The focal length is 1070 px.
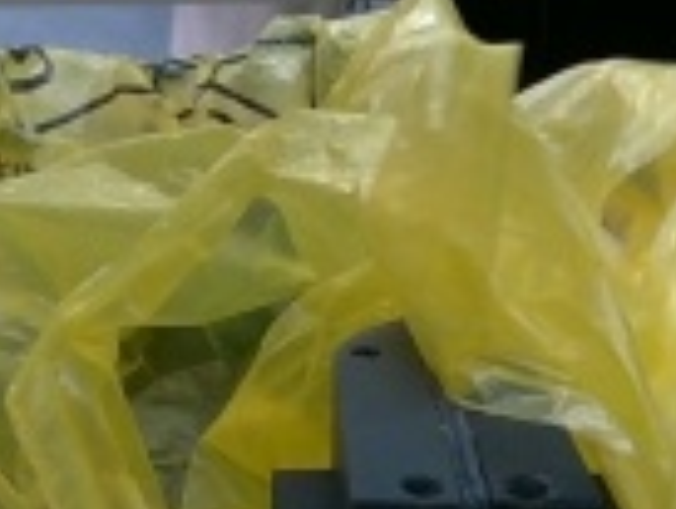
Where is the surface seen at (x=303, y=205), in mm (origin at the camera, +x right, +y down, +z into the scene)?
(-4, -6, 129)

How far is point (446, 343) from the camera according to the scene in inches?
4.14

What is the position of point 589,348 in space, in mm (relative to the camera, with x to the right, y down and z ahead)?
(24, 9, 100)

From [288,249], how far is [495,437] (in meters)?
0.049

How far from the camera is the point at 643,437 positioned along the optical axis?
9.5 cm

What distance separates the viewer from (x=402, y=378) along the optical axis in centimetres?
10.5

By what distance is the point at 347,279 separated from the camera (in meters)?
0.129

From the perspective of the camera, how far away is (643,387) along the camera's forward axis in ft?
0.319

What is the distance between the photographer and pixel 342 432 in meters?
0.090

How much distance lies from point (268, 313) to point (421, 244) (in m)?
0.033

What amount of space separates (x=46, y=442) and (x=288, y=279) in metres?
0.035

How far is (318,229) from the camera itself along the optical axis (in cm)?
13.0

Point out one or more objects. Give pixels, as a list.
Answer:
- yellow film [323,224]

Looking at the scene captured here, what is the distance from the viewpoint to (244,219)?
13.2cm
